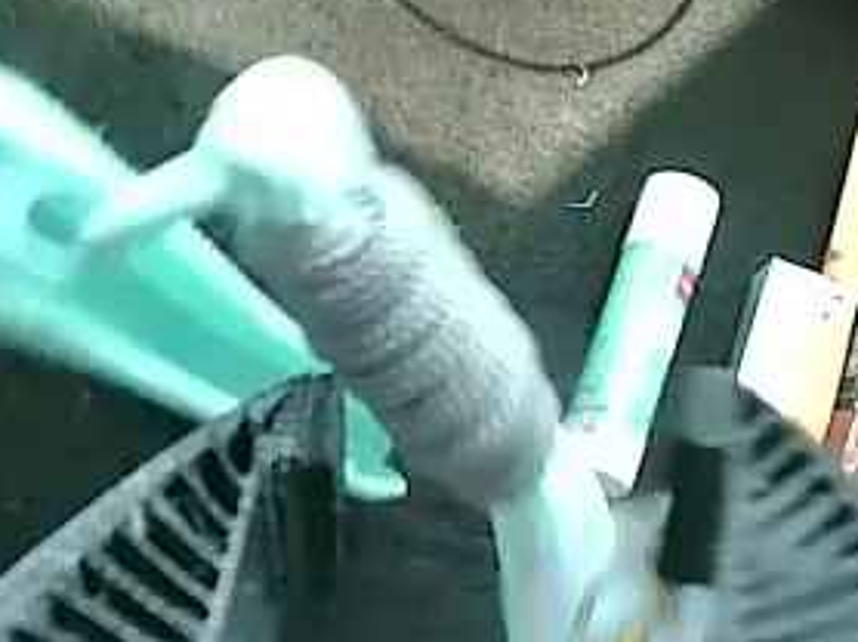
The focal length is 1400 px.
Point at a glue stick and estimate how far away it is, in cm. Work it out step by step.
Pixel: (637, 300)
Edge pixels: (599, 317), (676, 341)
Apparent span = sqrt((676 - 599)**2 + (341 - 317)**2) = 81 px
Real span ~ 2.0 cm
Distance from the camera = focal length * real span / apparent span = 1400 * 2.0 / 81 = 34.6 cm
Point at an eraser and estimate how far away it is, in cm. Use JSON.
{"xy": [785, 347], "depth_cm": 36.1}
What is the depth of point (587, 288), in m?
0.373
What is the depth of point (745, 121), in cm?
40.1
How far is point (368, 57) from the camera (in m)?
0.401
